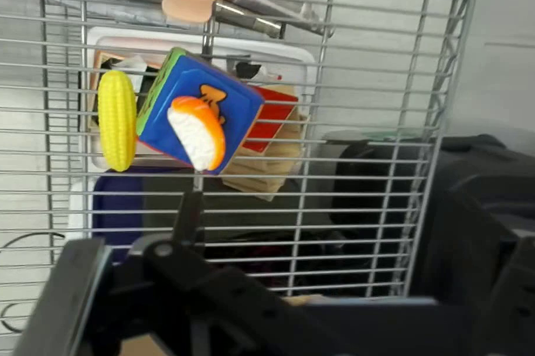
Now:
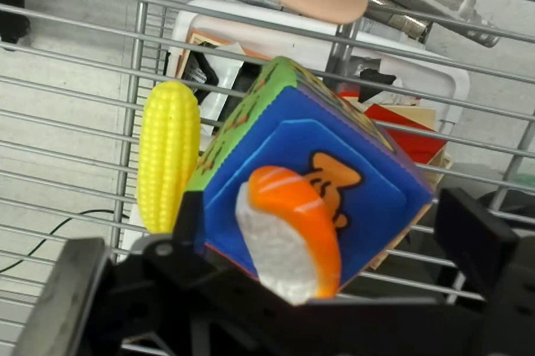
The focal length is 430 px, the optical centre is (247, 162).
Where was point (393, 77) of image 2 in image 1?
[259, 65]
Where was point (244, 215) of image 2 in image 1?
[172, 118]
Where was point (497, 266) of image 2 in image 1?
on the gripper
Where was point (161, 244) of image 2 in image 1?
on the gripper
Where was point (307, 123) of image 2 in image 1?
[195, 71]
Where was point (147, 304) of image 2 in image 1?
on the gripper
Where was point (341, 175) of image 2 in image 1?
[216, 95]
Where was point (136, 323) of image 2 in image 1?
on the gripper
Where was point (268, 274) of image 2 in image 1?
[189, 146]
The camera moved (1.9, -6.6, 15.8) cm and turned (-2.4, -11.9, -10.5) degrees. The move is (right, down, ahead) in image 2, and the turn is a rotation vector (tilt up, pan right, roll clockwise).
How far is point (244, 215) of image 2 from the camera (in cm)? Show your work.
Match in image 1: (172, 118)
Lens distortion: small
With the camera's turn undone = (172, 118) rotated by (2.4, 11.9, 10.5) degrees = (272, 96)
Shift in y = 96 − 215 = -119 px
Pixels from centre = 96 − 162 = -66 px
Depth = (focal length × move down − pixels from centre × move ahead) / shift = (430 × (-6.6) − (-66) × 15.8) / (-119) = (-2838 − (-1042.8)) / (-119) = -1795.2 / (-119) = 15.1 cm
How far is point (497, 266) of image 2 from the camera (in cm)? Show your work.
Match in image 1: it moves with the camera, so can't triangulate
Depth ≈ 9.9 cm
